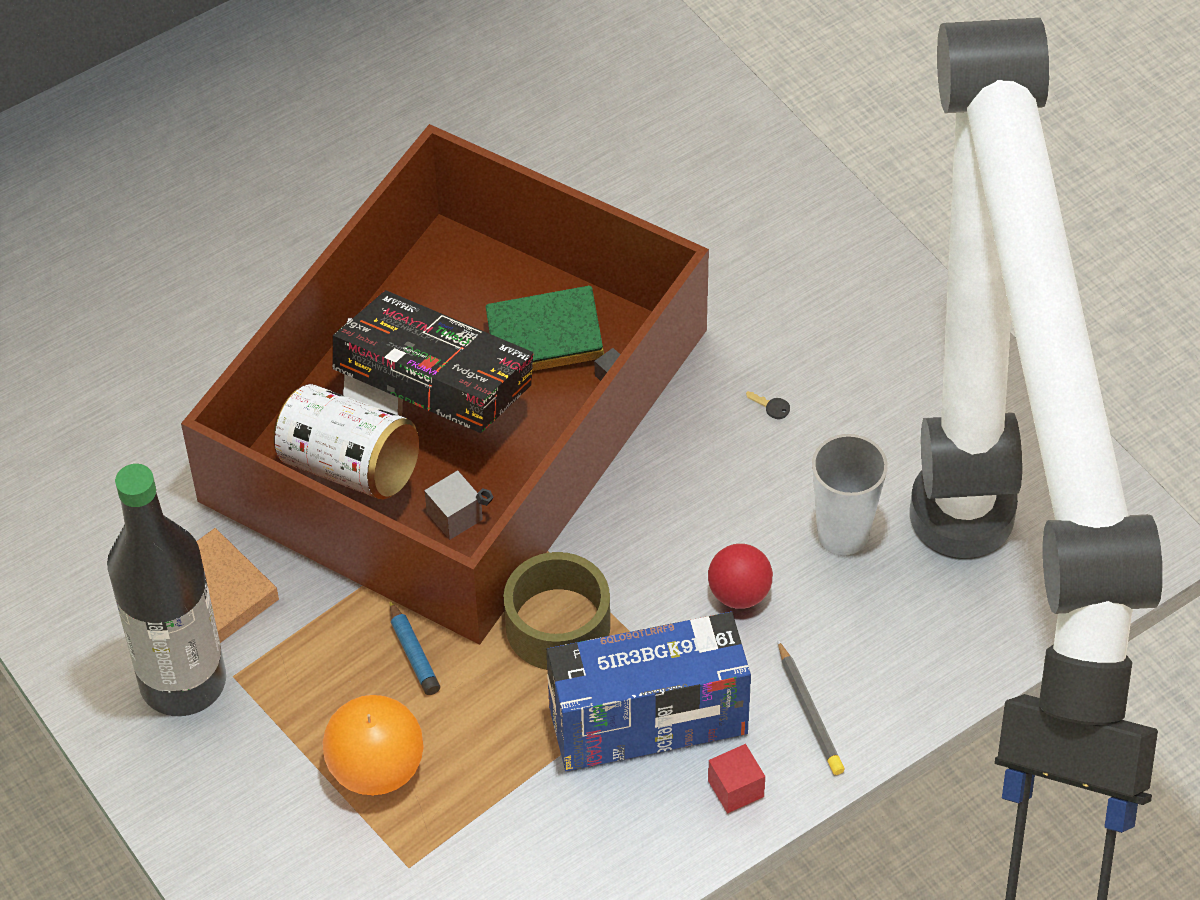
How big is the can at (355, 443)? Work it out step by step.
Real size ≈ 12.6 cm
Endpoints: (278, 415), (414, 466)
Size in pixels = √((414 − 278)² + (466 − 415)²) = 145 px
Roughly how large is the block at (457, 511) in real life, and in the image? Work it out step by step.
Real size ≈ 4.9 cm
Endpoints: (439, 481), (467, 528)
Size in pixels = √((467 − 439)² + (528 − 481)²) = 55 px
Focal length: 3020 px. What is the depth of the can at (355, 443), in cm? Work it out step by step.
Distance from the camera = focal length × real size ÷ size in pixels = 3020 × 12.6 ÷ 145 = 262.4 cm
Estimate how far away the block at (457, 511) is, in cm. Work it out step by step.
Distance from the camera = focal length × real size ÷ size in pixels = 3020 × 4.9 ÷ 55 = 269.1 cm
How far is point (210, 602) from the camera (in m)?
2.513
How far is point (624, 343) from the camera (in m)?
2.809
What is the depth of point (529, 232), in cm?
284.3
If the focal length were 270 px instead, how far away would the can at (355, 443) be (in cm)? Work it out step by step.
Distance from the camera = focal length × real size ÷ size in pixels = 270 × 12.6 ÷ 145 = 23.5 cm
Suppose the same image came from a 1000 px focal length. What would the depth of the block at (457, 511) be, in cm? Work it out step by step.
Distance from the camera = focal length × real size ÷ size in pixels = 1000 × 4.9 ÷ 55 = 89.1 cm
